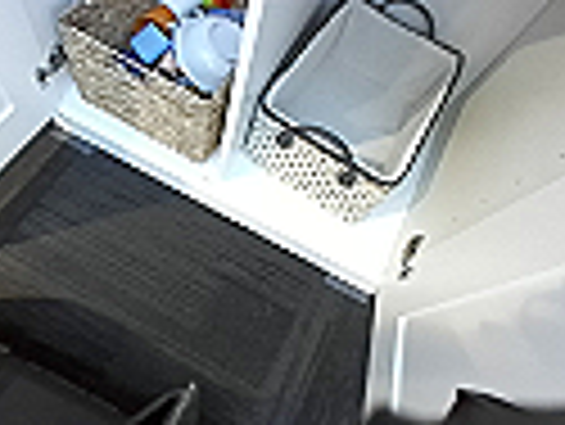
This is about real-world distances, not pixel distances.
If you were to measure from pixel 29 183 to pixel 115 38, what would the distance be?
0.36 m

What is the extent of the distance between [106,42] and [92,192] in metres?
0.31

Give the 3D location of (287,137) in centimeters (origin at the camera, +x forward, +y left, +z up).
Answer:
(68.9, -0.7, 13.0)

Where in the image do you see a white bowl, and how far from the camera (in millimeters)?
[205, 47], 768 millimeters

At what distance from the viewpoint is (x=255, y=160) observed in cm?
80.8

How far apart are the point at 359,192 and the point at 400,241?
0.17 m

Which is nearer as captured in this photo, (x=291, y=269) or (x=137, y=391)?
(x=137, y=391)

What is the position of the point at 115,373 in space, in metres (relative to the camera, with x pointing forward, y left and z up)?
(0.716, 0.314, -0.302)

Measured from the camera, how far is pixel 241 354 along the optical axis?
78.2 centimetres

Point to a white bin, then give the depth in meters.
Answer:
[363,97], 0.879 meters

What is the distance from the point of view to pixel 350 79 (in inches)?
34.98

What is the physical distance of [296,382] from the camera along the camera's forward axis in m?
0.79

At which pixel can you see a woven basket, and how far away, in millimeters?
(128,83), 685 millimeters

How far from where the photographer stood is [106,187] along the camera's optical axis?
0.84 metres

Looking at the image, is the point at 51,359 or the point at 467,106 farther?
the point at 467,106

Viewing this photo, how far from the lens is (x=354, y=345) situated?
0.84 metres

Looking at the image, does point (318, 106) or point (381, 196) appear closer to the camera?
point (381, 196)

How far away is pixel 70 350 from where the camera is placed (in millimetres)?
712

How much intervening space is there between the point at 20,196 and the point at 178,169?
0.34 meters

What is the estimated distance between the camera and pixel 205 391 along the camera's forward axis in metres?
0.73
